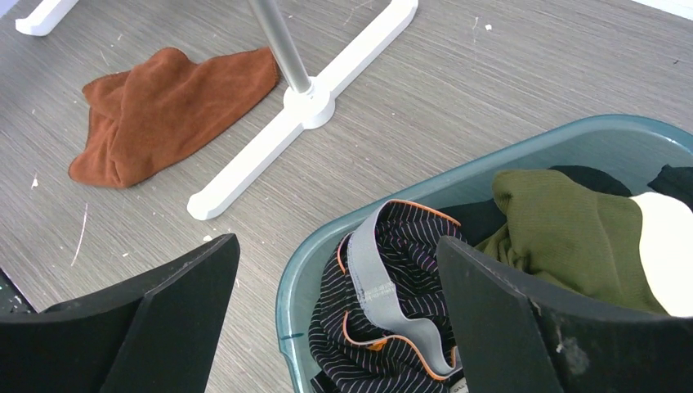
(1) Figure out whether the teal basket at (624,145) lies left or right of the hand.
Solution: right
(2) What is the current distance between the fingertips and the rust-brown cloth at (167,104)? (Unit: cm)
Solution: 36.8
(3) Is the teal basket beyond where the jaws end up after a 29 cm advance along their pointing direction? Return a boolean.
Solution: False
